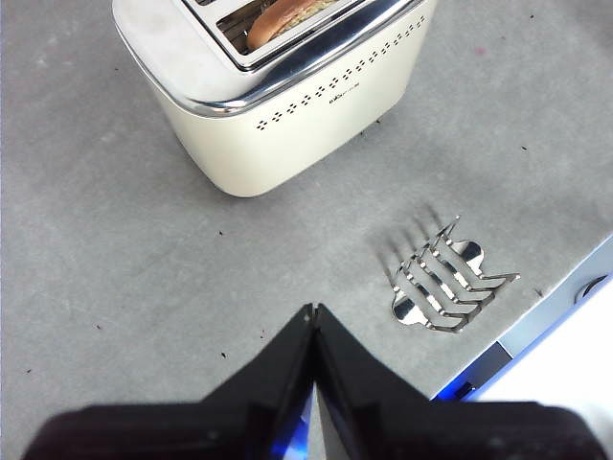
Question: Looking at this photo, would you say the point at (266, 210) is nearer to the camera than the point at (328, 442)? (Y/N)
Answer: N

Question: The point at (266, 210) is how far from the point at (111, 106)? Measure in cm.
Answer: 22 cm

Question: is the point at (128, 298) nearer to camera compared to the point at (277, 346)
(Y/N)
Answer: N

